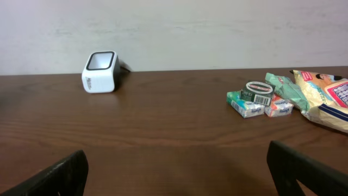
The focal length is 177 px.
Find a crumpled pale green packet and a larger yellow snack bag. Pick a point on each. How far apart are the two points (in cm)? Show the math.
Crumpled pale green packet: pixel (286, 87), depth ~ 38.5 cm
Larger yellow snack bag: pixel (326, 98), depth ~ 36.9 cm
Gap across the image ~ 7.7 cm
Depth gap = 38.5 - 36.9 = 1.6 cm
Straight-line distance = sqrt(gap across the image**2 + depth gap**2) = sqrt(7.7**2 + 1.6**2) = 7.9 cm
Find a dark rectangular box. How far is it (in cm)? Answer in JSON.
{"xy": [261, 90], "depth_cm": 37.9}
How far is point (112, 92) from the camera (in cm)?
50.9
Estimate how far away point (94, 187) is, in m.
0.261
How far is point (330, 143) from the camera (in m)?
0.309
